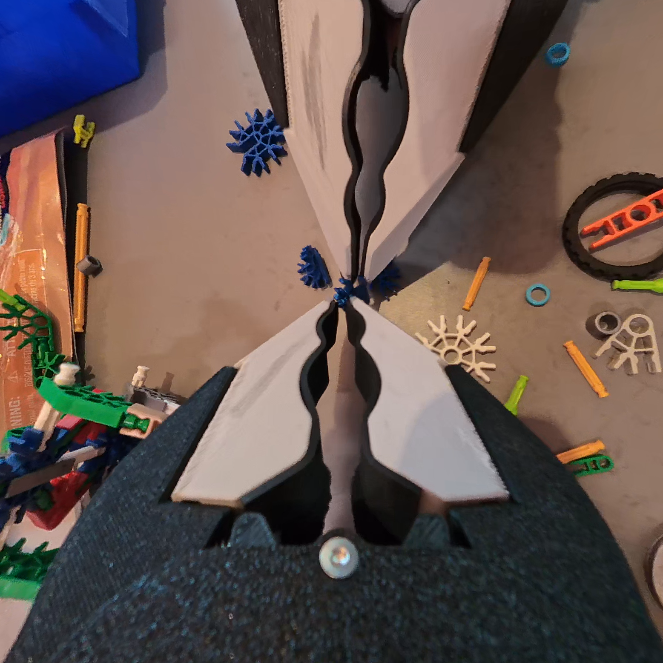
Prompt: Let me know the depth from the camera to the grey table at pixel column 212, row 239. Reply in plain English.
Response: That's 20.9 centimeters.

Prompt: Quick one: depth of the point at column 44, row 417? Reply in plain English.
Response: About 13.2 centimeters.

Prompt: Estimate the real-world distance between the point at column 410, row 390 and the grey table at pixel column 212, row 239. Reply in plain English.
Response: Approximately 16.8 centimeters.

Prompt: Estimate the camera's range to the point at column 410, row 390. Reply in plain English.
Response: About 8.6 centimeters.

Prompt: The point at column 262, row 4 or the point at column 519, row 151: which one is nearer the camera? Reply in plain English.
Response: Going with the point at column 262, row 4.

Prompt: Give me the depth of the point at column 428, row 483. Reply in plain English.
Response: About 6.4 centimeters.

